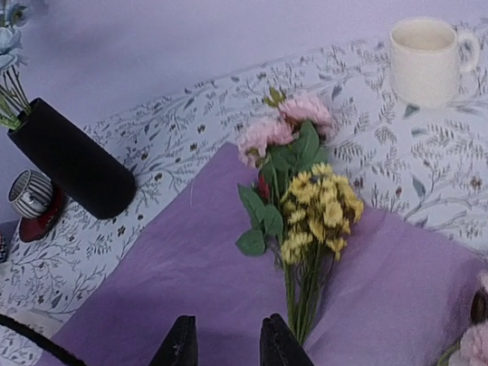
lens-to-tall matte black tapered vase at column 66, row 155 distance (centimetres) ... 38.9
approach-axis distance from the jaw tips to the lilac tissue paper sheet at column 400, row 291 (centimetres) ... 10.2
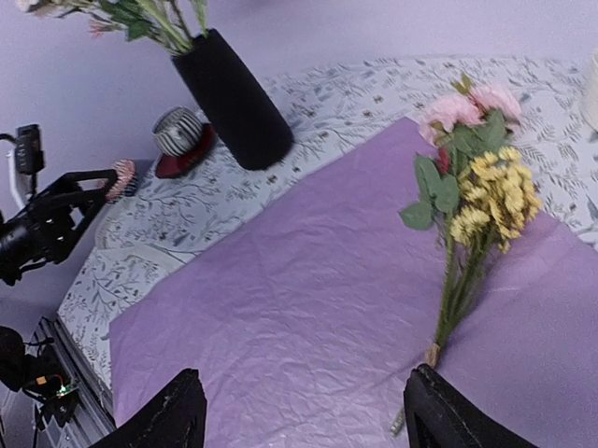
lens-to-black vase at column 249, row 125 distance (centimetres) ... 42.4
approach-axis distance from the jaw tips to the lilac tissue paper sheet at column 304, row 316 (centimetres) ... 17.4
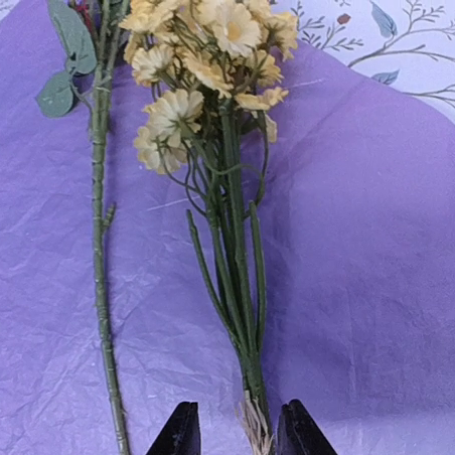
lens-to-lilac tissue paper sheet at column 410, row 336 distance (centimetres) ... 12.9
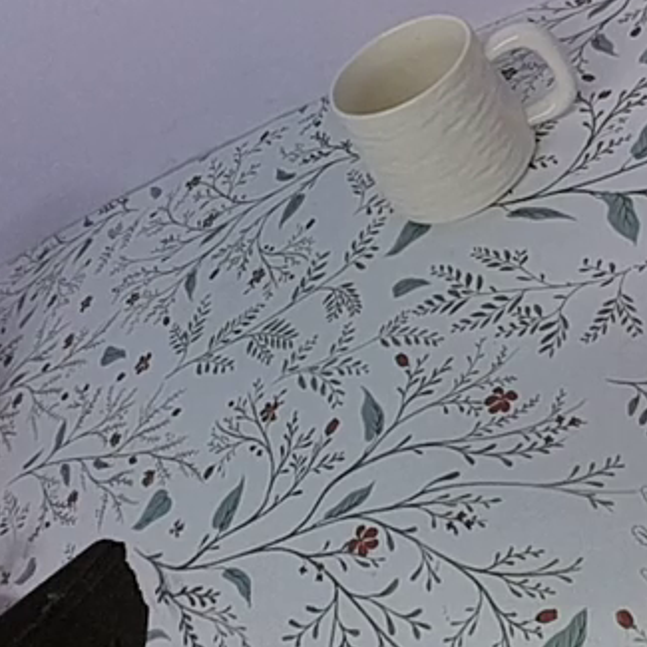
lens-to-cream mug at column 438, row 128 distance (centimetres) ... 34.5
